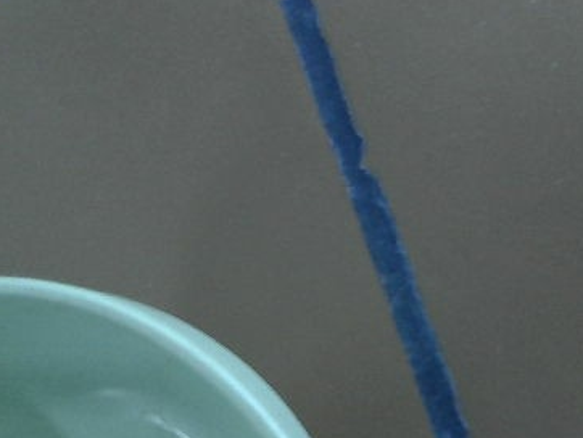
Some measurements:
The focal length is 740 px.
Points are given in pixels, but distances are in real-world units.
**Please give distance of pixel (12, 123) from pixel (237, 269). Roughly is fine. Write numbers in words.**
Nine centimetres.

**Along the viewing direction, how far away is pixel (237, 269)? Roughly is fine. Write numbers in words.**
Twenty-three centimetres.

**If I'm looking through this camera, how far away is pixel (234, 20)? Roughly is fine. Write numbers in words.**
Twenty-three centimetres.

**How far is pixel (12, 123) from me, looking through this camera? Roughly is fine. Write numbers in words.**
Twenty-five centimetres.

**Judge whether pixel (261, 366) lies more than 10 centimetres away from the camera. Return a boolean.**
True

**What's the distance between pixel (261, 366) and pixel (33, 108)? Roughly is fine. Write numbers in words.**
Eleven centimetres.

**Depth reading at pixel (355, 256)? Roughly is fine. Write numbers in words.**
Twenty-two centimetres.

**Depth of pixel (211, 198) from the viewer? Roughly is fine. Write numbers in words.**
Twenty-three centimetres.

